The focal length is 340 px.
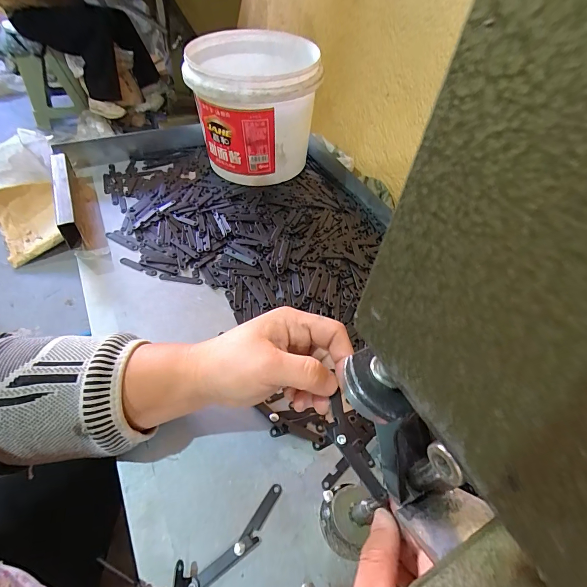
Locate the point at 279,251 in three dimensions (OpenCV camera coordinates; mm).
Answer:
(-17, -54, 437)

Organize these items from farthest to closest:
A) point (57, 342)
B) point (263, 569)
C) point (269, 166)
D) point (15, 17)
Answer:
point (15, 17) → point (269, 166) → point (57, 342) → point (263, 569)

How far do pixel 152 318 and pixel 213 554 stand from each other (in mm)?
227

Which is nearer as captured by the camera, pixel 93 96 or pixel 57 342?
pixel 57 342

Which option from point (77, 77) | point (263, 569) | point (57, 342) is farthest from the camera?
point (77, 77)

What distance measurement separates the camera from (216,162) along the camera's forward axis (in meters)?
0.531

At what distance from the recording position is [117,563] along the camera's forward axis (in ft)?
1.485

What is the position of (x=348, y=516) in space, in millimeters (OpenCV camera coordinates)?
(42, 169, 258)

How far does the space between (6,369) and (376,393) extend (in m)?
0.280

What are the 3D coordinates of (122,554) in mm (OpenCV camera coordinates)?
(-231, 353, 460)

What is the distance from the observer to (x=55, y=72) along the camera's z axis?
6.793ft

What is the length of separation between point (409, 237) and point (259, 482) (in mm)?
271

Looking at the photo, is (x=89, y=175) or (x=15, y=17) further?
(x=15, y=17)

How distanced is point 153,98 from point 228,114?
2219mm

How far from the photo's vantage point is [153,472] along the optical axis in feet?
0.900

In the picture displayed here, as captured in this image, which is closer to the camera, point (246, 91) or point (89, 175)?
point (246, 91)

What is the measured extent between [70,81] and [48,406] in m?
2.629

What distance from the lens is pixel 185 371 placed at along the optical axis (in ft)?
0.783

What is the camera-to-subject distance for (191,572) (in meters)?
0.236

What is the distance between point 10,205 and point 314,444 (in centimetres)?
192.4

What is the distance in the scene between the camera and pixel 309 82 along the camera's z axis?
1.447 feet

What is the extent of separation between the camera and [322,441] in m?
0.297

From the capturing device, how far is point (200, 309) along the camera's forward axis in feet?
1.258
